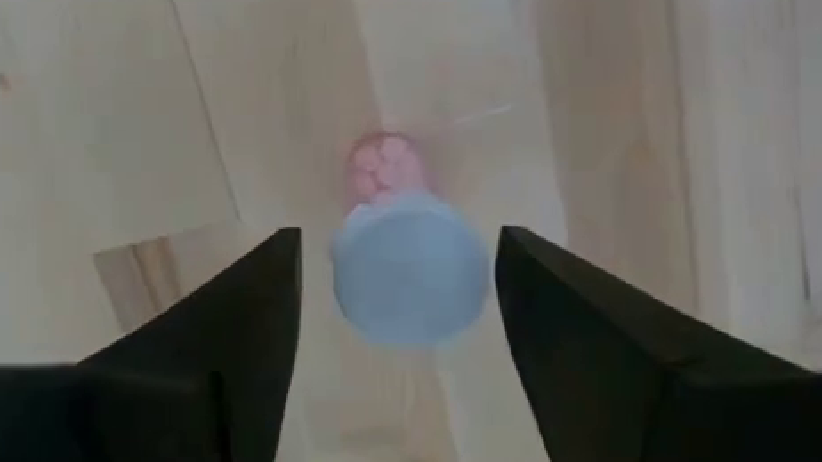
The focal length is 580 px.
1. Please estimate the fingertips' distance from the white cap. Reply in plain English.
The white cap sits 1.1 cm from the gripper's fingertips.
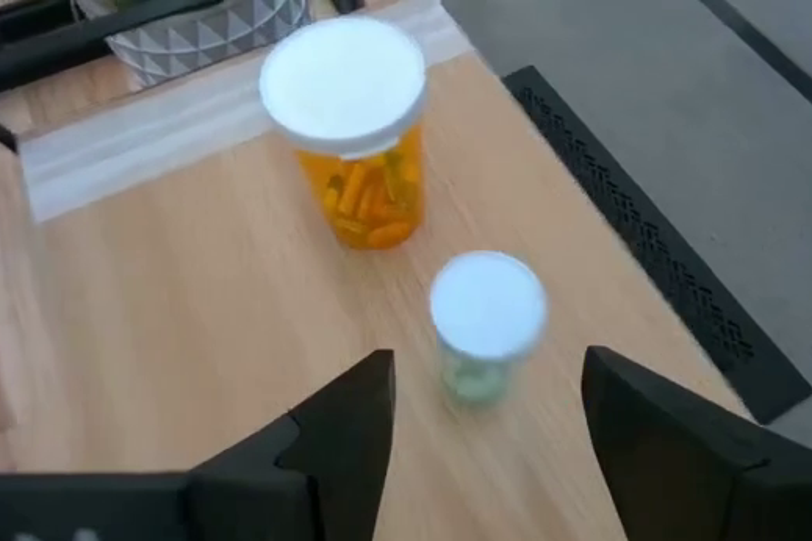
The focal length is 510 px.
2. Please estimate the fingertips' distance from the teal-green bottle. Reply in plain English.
The teal-green bottle sits 0.8 cm from the gripper's fingertips.
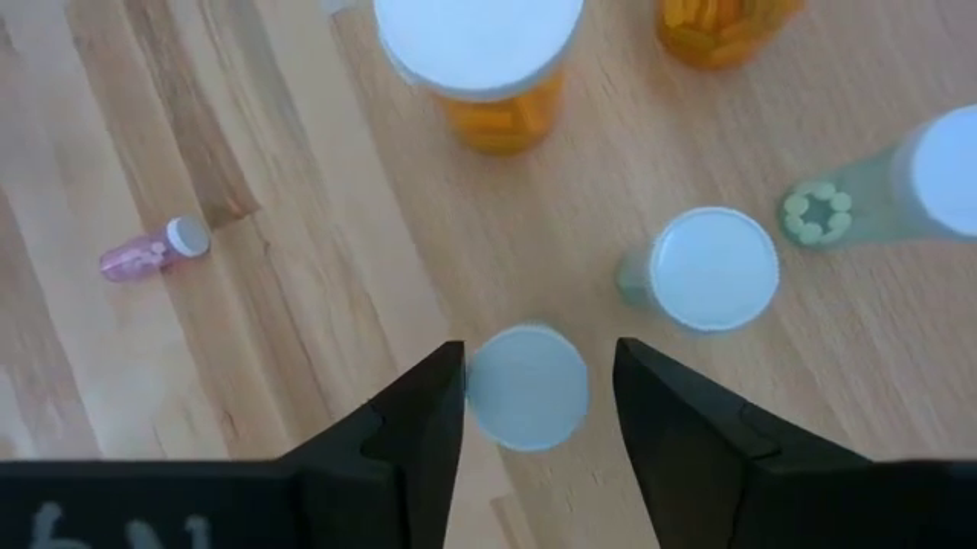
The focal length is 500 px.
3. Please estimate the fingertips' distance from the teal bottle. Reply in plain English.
The teal bottle sits 1.0 cm from the gripper's fingertips.
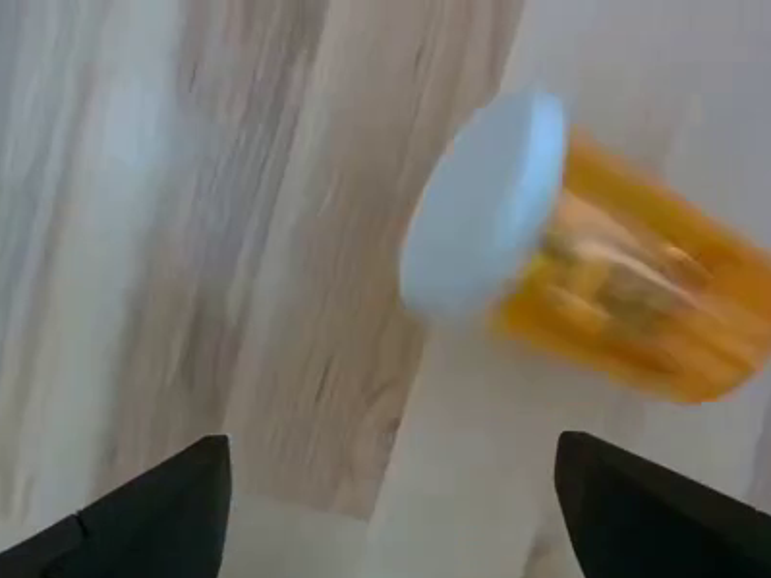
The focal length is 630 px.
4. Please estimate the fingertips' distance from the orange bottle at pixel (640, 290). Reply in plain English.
The orange bottle at pixel (640, 290) sits 6.0 cm from the gripper's fingertips.
